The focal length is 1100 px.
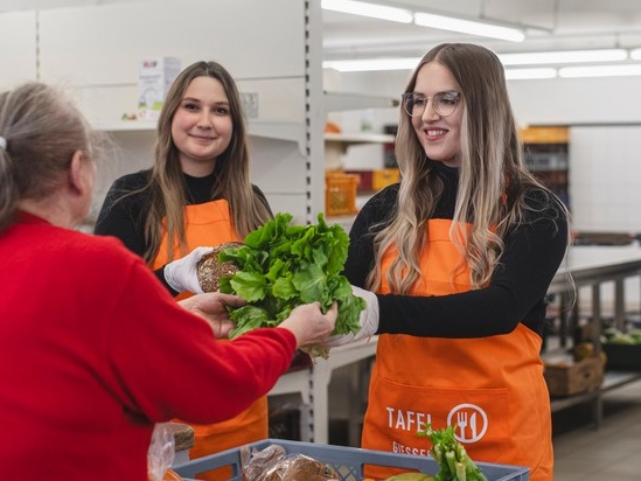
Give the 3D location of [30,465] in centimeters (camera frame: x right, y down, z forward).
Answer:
(-39, 30, 145)

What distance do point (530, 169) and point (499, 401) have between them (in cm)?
75

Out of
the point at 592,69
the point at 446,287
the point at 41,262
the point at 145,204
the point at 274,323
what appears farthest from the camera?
the point at 592,69

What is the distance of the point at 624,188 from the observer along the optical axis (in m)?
15.6

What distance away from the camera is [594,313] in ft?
23.5

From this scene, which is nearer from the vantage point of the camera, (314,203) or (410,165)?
(410,165)

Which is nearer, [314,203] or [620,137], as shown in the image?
[314,203]

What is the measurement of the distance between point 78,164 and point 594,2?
12544 mm

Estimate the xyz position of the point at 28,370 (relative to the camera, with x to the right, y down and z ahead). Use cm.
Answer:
(-39, 17, 145)

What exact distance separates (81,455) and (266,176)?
3.26 metres

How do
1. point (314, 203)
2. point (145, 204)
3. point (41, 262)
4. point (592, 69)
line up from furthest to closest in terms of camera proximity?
point (592, 69), point (314, 203), point (145, 204), point (41, 262)

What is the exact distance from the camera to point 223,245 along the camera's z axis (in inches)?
94.6

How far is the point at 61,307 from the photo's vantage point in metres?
1.46

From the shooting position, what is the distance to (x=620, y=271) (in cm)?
721

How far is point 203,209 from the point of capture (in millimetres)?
3064

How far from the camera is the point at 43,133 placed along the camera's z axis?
1.52 m

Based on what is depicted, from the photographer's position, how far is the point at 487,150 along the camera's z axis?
8.05 ft

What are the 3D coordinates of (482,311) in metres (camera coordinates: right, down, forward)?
(0.34, 0.15, 2.28)

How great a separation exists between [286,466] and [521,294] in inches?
24.7

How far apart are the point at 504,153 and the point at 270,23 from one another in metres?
2.40

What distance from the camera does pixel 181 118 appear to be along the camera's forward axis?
3.10 m

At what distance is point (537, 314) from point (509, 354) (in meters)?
0.12

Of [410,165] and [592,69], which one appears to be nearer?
[410,165]
